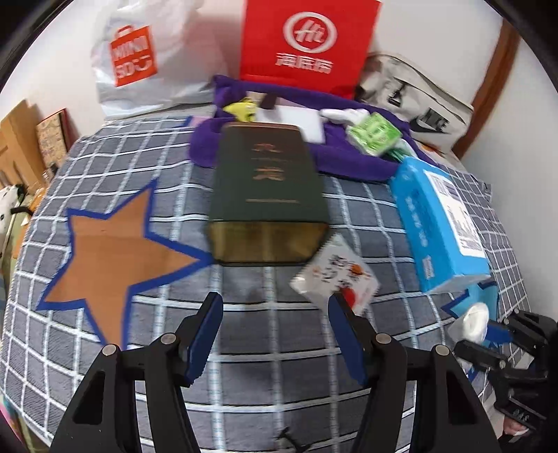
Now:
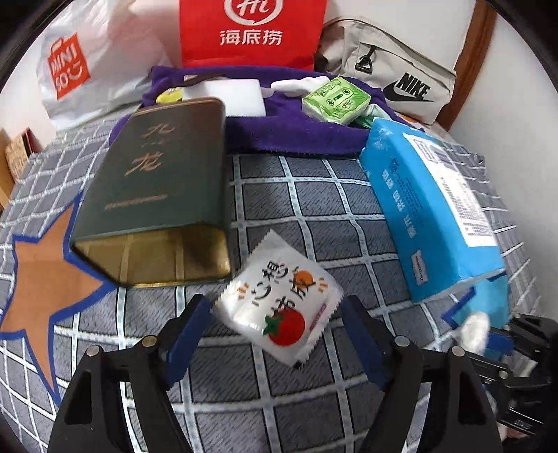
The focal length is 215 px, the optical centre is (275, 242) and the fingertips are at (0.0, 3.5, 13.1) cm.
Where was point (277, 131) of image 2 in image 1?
[337, 160]
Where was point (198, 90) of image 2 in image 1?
[275, 114]
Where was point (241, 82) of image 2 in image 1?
[306, 112]
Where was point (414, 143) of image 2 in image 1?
[431, 178]
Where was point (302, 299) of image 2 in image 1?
[355, 283]
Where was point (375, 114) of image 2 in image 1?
[403, 149]
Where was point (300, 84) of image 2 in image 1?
[346, 115]
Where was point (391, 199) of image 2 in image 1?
[411, 218]
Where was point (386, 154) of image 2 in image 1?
[411, 185]
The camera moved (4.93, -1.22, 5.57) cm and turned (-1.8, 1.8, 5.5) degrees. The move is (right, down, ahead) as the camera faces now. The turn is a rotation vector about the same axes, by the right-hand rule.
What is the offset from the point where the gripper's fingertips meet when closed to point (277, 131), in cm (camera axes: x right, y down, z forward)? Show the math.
Same point in image 1: (337, 160)
Lens distortion: too large to triangulate
Estimated depth ≈ 16.6 cm
Right of the camera ≈ 0.2 cm
Down from the camera ≈ -9.4 cm
From the fingertips = (right, down, depth) - fingertips = (0.2, -9.4, 16.6) - (0.0, 3.5, 13.1) = (0.2, -12.9, 3.5) cm
Between the fingers? no
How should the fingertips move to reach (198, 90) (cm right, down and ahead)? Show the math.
Same point in image 1: (275, 114)
Lens distortion: too large to triangulate
Estimated depth ≈ 15.6 cm
Right of the camera ≈ -7.3 cm
Down from the camera ≈ -14.3 cm
From the fingertips = (right, down, depth) - fingertips = (-7.3, -14.3, 15.6) - (0.0, 3.5, 13.1) = (-7.3, -17.8, 2.5) cm
Between the fingers? no
